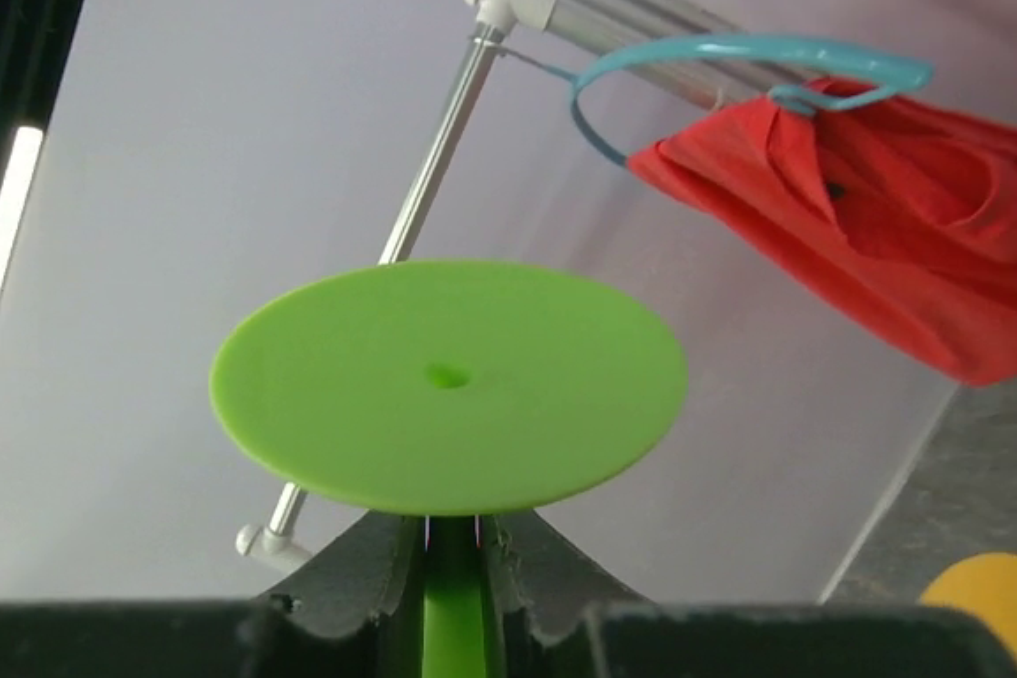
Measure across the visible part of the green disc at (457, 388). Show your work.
Physical size ≈ 6.8 cm
Edge pixels: (210, 388), (684, 388)
Size in the image = 684 - 210 = 474 px
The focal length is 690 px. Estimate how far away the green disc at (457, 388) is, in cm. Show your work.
Depth = focal length * physical size / size in the image = 690 * 6.8 / 474 = 9.9 cm
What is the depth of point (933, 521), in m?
0.627
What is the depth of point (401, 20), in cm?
64.4
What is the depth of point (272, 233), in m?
0.697
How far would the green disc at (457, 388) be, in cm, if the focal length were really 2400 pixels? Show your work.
Depth = focal length * physical size / size in the image = 2400 * 6.8 / 474 = 34.4 cm
